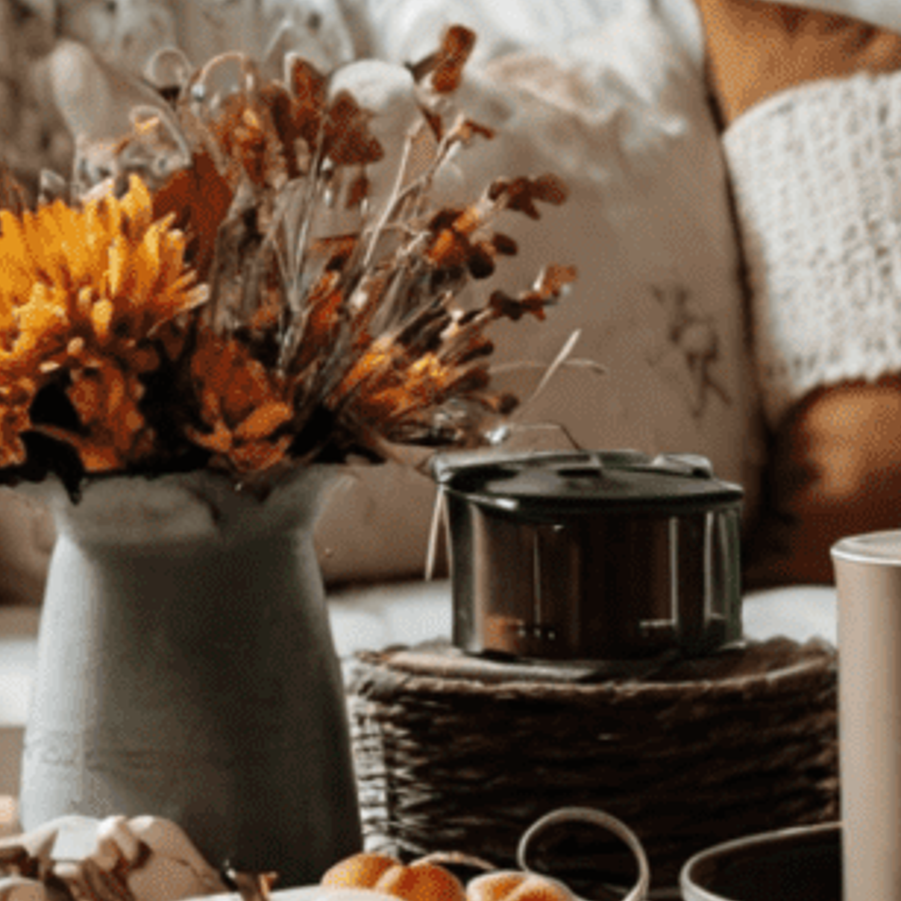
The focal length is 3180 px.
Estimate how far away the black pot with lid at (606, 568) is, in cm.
137.4
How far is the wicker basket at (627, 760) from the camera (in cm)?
136.9
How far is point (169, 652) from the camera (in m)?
1.302
